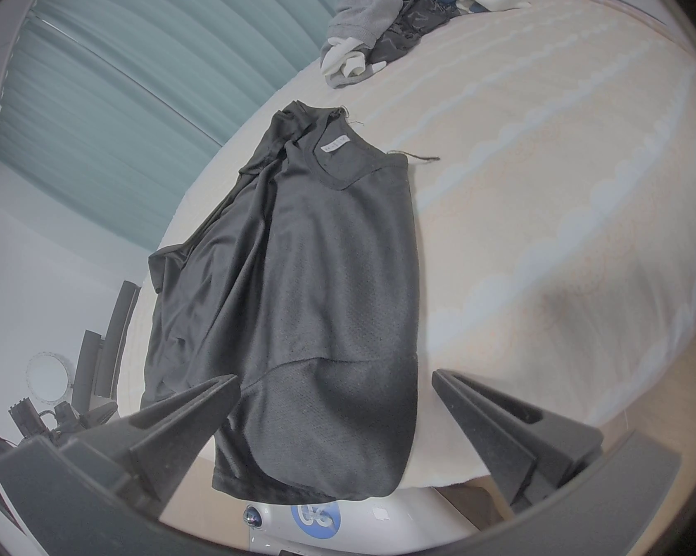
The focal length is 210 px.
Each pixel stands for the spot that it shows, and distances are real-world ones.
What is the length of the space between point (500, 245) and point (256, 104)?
171.7cm

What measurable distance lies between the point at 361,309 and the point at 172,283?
1.380 feet

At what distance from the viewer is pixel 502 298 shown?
8.1 centimetres

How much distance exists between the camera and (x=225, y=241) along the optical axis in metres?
0.265

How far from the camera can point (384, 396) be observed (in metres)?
0.087

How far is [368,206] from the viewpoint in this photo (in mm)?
141

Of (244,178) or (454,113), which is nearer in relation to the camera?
(454,113)

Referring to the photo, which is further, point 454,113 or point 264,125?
point 264,125

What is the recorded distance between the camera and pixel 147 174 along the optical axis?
1.245 m

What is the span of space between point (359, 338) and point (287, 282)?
7.8 centimetres

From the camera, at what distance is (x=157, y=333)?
0.995 feet

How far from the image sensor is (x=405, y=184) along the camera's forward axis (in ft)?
0.428

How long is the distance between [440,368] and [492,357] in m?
0.022

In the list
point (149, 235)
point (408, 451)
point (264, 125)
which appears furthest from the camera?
point (149, 235)

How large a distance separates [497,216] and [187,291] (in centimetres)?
39.1

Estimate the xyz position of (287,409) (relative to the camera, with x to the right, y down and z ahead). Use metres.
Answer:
(-0.034, 0.078, 0.112)

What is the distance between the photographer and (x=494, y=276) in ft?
0.283

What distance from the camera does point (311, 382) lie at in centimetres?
11.1

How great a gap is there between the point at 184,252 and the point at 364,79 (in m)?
0.464

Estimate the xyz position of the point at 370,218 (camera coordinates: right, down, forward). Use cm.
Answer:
(1.5, -3.8, 13.6)

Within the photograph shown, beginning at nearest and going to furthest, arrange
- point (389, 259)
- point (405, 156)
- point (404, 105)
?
point (389, 259) < point (405, 156) < point (404, 105)

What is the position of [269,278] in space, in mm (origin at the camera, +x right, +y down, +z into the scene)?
(-66, 1, 173)

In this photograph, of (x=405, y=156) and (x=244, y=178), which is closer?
(x=405, y=156)
